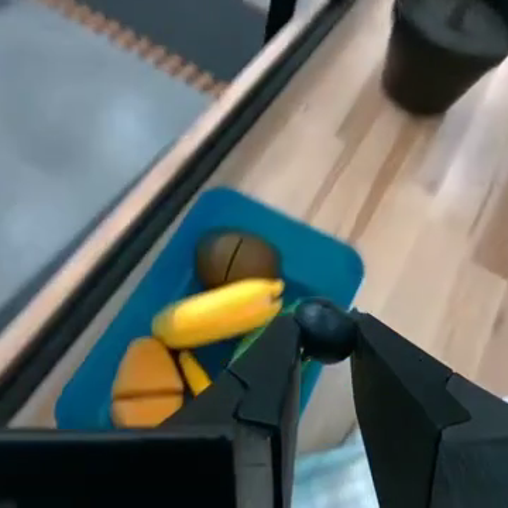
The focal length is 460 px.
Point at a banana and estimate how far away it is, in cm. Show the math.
Position in the image: (233, 309)
Edge pixels: (154, 334), (279, 294)
Size in pixels = √((279 - 154)² + (334 - 294)²) = 131 px
True size ≈ 8.9 cm
Depth = focal length × true size / size in pixels = 460 × 8.9 / 131 = 31.3 cm
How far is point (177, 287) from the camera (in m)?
0.348
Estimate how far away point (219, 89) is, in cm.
157.2
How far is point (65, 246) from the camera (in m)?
1.247
